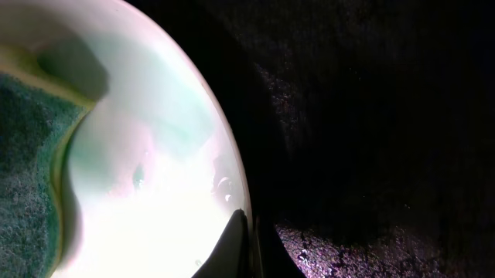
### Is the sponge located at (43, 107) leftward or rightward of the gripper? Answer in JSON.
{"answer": "left"}

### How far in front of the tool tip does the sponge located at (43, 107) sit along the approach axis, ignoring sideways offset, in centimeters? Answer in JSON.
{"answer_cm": 3.8}

